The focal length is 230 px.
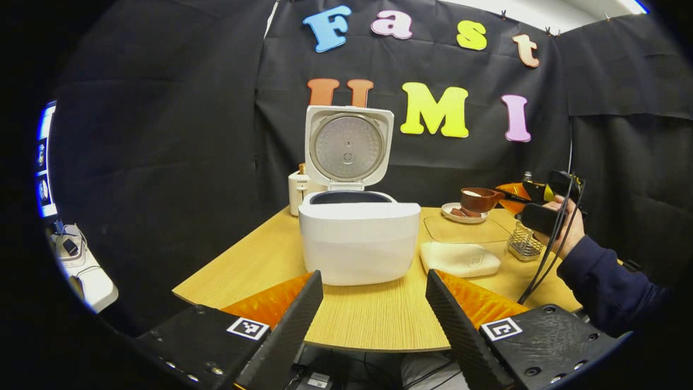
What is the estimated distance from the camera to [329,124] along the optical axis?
532 millimetres

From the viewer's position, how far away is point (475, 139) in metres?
0.937

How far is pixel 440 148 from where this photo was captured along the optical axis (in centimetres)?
97.7

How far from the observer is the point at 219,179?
85.1cm

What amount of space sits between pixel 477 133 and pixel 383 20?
85.1 cm

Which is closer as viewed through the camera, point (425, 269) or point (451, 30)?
point (425, 269)

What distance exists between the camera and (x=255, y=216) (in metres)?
1.065

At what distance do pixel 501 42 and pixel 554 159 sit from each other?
852mm

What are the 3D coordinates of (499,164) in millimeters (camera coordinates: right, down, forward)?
(769, -162, 941)

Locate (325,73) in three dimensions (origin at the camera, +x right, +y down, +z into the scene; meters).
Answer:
(-0.127, -0.658, 0.944)

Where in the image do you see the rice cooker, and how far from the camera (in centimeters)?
[359, 237], 35.5 centimeters

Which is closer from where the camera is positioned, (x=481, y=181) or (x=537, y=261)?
(x=537, y=261)

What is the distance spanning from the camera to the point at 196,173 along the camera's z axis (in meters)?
0.742

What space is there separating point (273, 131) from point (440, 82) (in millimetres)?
861

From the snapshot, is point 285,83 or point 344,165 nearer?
point 344,165

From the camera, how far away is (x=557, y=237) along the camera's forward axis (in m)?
0.215

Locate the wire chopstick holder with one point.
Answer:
(524,242)

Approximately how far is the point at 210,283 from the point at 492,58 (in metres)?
1.543

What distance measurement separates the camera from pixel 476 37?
0.777 metres
